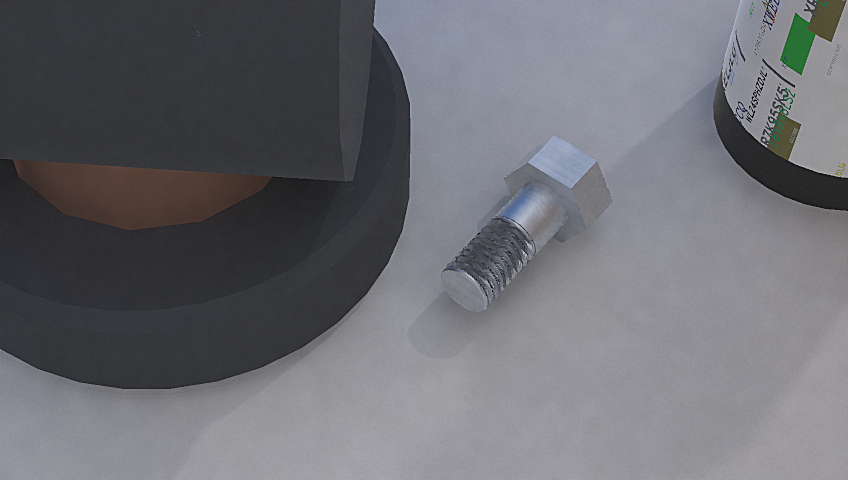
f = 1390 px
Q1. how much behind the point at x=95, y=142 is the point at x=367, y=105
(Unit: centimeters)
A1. 6.9 centimeters

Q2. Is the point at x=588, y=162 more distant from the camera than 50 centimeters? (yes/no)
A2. no

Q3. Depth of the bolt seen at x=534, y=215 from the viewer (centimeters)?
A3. 37.7 centimeters

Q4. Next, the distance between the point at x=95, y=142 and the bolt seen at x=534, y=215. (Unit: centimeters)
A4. 12.4 centimeters

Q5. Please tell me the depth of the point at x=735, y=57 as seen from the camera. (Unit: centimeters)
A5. 39.9 centimeters

